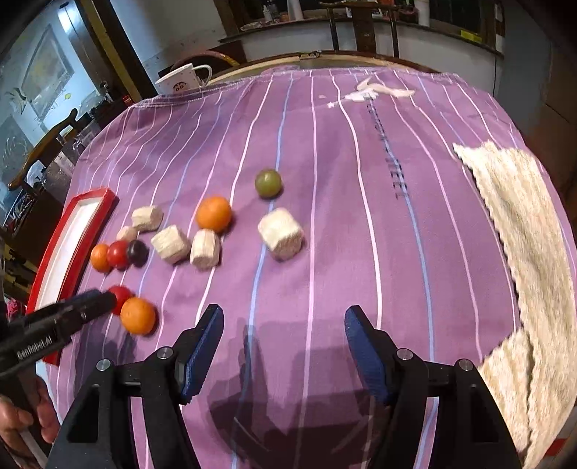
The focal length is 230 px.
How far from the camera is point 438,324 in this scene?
124mm

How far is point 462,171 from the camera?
0.186 metres

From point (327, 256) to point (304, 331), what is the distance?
5.8cm

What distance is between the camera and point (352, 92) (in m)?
0.321

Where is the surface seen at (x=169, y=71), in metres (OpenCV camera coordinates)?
(-0.979, -1.397, 1.330)

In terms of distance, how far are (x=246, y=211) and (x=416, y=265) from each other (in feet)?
0.514

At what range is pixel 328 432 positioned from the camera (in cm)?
10.0

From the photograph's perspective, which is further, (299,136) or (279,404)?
(299,136)

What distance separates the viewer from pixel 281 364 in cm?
13.2

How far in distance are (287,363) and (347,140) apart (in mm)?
225

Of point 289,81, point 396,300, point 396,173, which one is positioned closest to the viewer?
point 396,300

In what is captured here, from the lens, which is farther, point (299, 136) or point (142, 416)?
point (299, 136)

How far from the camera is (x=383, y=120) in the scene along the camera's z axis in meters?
0.250

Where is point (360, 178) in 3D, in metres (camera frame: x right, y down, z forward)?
(0.068, -0.053, 0.201)

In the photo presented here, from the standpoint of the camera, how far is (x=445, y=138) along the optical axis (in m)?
0.223

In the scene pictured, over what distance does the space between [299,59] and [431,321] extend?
837mm

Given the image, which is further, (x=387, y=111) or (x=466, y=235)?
(x=387, y=111)

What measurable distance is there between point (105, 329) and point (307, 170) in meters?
0.280

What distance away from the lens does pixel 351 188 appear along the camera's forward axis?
0.198 m

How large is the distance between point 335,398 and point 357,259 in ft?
0.328

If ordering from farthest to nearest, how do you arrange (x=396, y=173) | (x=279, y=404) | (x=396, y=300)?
(x=396, y=173) → (x=396, y=300) → (x=279, y=404)

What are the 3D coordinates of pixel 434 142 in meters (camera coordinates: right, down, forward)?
(0.179, -0.116, 0.219)

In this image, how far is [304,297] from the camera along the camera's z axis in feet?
0.511
